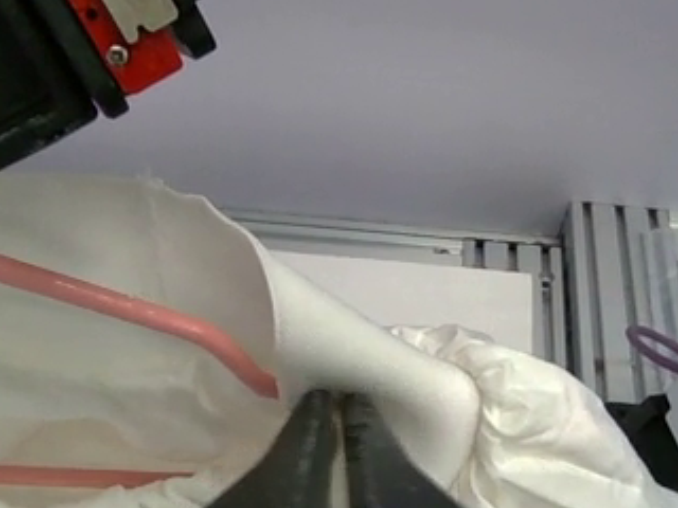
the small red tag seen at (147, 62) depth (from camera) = 3.8 in
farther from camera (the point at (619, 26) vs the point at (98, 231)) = the point at (619, 26)
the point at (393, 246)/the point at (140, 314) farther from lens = the point at (393, 246)
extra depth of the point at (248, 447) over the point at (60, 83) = 2.7 in
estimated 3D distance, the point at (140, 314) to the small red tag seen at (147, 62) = 2.8 in
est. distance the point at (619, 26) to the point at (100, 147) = 17.8 in
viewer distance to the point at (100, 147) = 29.9 in
